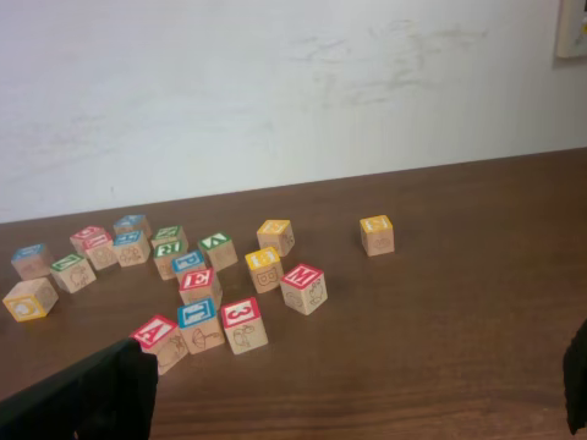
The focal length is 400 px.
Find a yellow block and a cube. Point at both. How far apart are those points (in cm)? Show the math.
Yellow block: at (261, 258), depth: about 40.0 cm
Cube: at (32, 297), depth: about 39.8 cm
Gap across the image: about 23.6 cm
Depth gap = 40.0 - 39.8 = 0.2 cm
Total distance = sqrt(gap across the image^2 + depth gap^2) = sqrt(23.6^2 + 0.2^2) = 23.6 cm
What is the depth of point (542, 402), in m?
0.262
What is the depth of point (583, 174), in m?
0.545
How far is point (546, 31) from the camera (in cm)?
54.0
